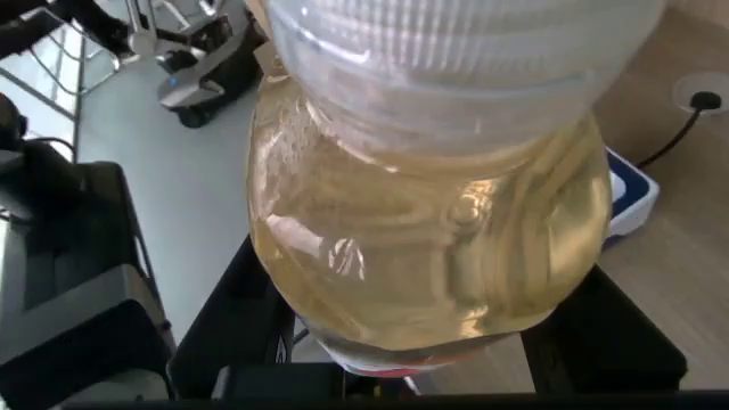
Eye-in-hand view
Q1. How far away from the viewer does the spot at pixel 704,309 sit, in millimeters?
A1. Depth: 298 mm.

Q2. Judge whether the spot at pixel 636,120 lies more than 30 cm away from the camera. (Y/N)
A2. Y.

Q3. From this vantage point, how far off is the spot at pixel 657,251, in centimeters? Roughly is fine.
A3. Looks like 33 cm.

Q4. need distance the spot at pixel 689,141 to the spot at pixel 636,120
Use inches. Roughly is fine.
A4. I get 2 in.

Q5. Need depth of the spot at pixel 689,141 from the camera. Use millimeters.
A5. That's 369 mm.

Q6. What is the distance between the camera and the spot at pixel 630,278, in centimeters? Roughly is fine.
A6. The spot at pixel 630,278 sits about 33 cm away.

